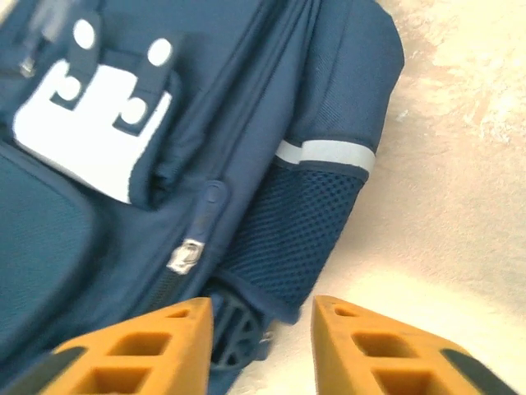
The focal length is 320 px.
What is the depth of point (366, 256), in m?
0.191
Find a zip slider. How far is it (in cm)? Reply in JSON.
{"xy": [185, 257], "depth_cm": 14.0}
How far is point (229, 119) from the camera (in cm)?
15.4
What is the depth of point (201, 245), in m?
0.144
